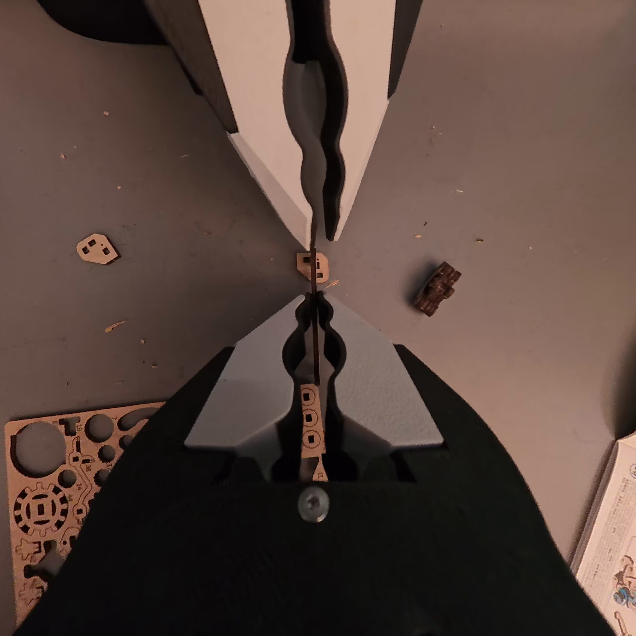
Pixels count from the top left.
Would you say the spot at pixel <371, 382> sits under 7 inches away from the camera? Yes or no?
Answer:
yes
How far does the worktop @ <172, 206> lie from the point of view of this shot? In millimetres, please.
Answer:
Roughly 163 millimetres.
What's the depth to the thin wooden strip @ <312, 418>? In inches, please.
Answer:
6.1 inches, roughly.
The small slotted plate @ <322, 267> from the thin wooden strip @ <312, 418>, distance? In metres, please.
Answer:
The distance is about 0.090 metres.
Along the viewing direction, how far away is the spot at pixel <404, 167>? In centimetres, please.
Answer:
Somewhere near 16.7 centimetres.
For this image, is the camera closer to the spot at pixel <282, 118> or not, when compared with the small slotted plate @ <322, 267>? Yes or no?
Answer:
yes
